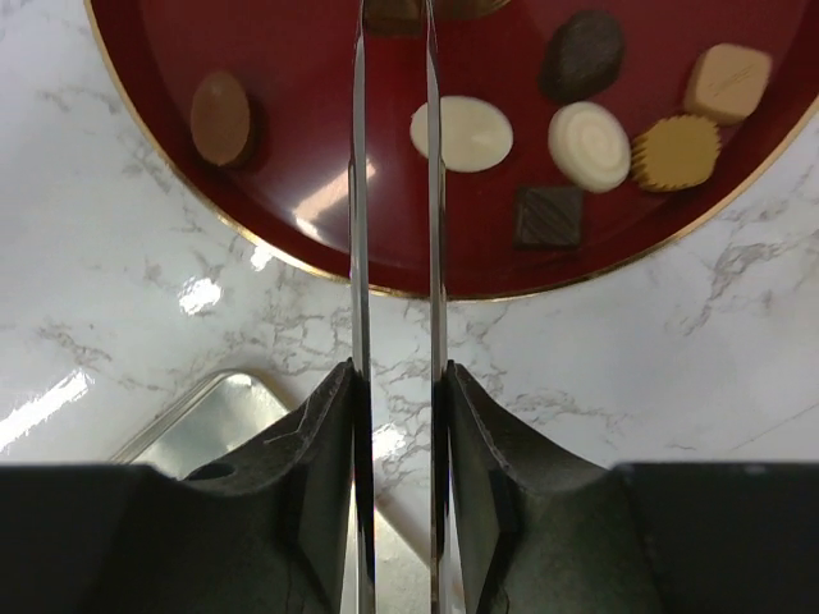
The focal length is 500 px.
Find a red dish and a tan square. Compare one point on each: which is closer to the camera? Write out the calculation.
Red dish: pixel (288, 50), depth ≈ 21.2 cm
Tan square: pixel (730, 77), depth ≈ 19.1 cm
Comparison: 19.1 < 21.2
Closer: tan square
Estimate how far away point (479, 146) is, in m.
0.193
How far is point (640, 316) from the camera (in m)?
0.216
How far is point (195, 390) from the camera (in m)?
0.236
